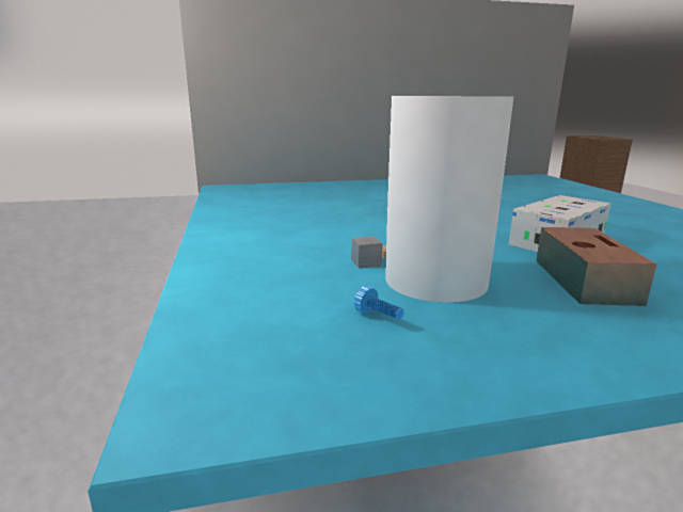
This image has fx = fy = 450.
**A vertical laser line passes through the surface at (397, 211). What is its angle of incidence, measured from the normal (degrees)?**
90

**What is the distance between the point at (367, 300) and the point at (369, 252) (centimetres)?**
14

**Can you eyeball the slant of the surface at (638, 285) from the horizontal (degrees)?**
90

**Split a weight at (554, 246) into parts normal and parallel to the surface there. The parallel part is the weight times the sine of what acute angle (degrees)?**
90

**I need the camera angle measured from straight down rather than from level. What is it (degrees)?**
71

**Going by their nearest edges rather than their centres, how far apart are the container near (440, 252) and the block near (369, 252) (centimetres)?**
2

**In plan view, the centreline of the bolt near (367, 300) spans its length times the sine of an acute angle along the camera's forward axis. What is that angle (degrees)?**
45

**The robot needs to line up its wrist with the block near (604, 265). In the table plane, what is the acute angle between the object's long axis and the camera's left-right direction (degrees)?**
87

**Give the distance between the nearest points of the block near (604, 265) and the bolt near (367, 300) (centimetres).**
21

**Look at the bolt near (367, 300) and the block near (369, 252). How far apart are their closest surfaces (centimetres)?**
12

